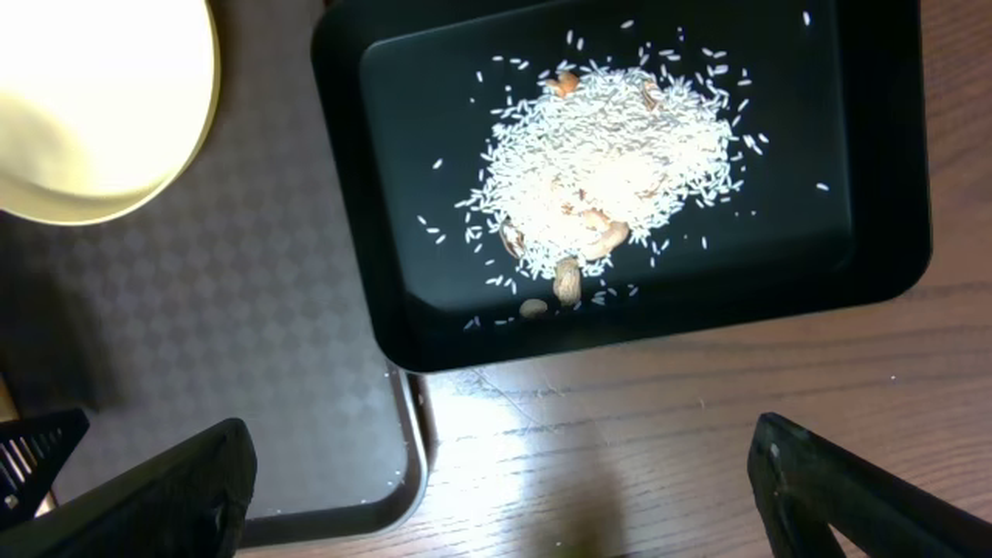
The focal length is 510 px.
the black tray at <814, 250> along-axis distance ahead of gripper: 18.4 cm
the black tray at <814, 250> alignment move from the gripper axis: Right: 17.5 cm / down: 2.9 cm
